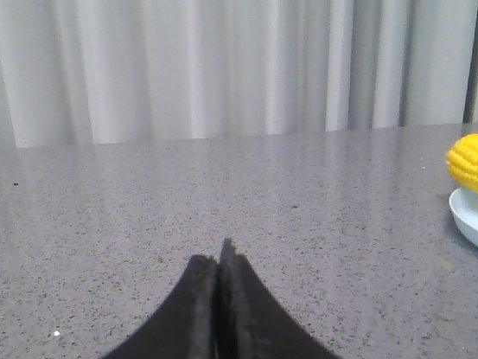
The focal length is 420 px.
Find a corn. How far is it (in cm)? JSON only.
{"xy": [472, 157], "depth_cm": 37.8}
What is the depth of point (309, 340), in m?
0.076
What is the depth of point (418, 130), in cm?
71.9
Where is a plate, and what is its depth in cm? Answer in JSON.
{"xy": [474, 212], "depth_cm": 38.0}
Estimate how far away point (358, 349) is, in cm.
23.3
